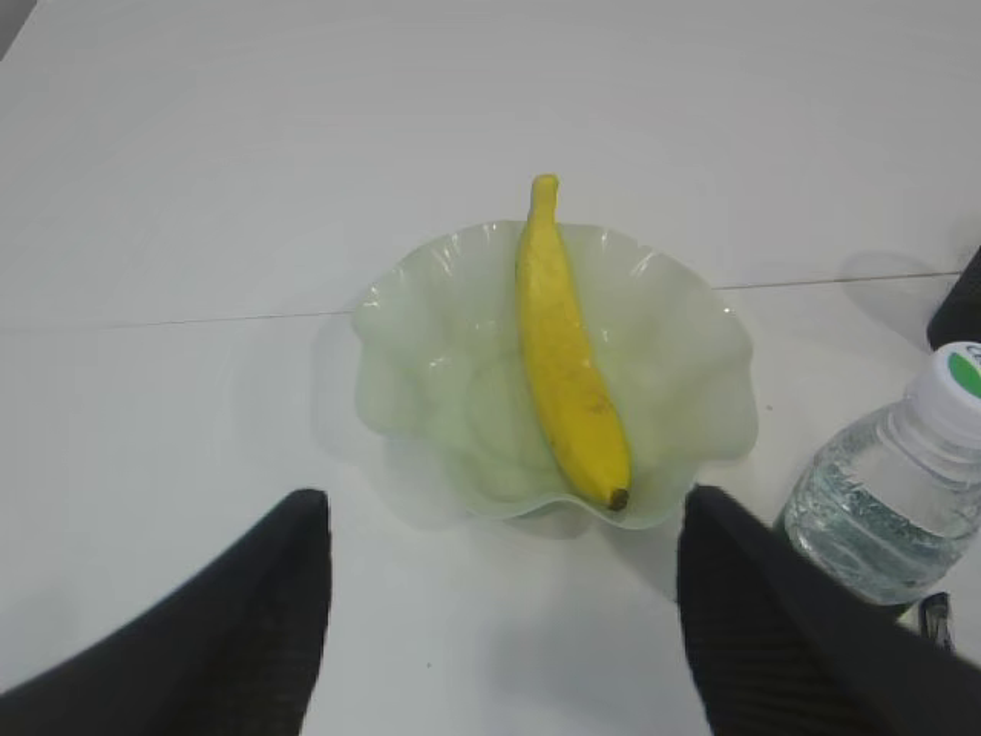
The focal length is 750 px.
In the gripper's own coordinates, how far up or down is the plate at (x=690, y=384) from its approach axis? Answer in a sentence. The gripper should go 103 mm down.
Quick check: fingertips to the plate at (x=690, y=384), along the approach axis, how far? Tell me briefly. Around 290 mm to go.
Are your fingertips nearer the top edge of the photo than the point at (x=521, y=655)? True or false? True.
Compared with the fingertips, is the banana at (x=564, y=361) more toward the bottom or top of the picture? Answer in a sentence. The banana at (x=564, y=361) is closer to the top edge than the fingertips.
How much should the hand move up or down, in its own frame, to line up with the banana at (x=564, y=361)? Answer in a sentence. Go 89 mm down.
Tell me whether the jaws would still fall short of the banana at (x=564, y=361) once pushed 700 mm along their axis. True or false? False.
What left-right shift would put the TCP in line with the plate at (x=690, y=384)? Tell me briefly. 109 mm right, roughly.
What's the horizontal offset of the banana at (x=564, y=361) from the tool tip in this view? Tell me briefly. Just about 37 mm right.
